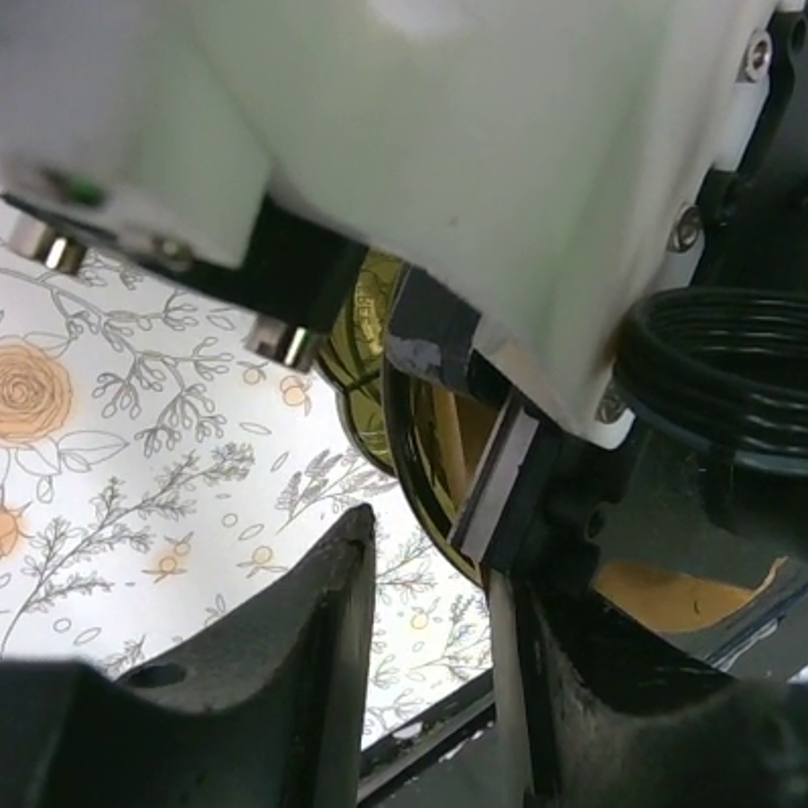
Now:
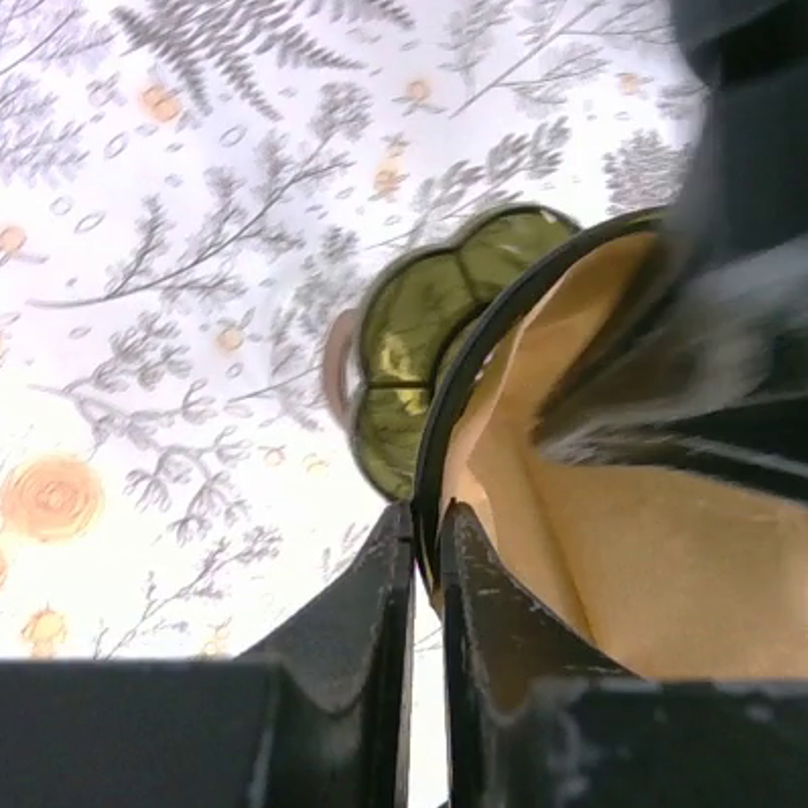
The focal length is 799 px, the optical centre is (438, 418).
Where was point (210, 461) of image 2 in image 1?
[186, 371]
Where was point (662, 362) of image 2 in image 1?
moved
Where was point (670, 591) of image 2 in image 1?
hidden
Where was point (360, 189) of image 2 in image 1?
hidden
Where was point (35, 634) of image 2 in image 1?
out of view
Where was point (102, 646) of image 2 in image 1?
[55, 552]
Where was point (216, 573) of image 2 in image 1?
[181, 487]
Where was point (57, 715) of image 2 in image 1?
on the gripper
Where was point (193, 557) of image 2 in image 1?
[160, 468]
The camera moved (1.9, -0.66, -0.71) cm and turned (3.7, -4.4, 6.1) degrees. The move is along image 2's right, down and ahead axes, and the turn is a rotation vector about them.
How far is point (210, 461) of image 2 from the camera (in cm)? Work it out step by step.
Match in image 1: (186, 371)
Lens distortion: small
With the camera's turn undone = (186, 371) rotated by (-3.7, 4.4, -6.1) degrees = (251, 446)
Disparity in x = 251 − 210 = 41 px
Pixels from centre = 251 − 438 = -187 px
Depth = (focal length × move right − pixels from centre × move ahead) / disparity = (799 × 1.9 − (-187) × (-0.71)) / 41 = (1518.1 − 132.77) / 41 = 1385.33 / 41 = 33.8 cm
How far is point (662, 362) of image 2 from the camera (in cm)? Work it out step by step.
Match in image 1: it moved, so can't triangulate
Estimated depth ≈ 12.8 cm
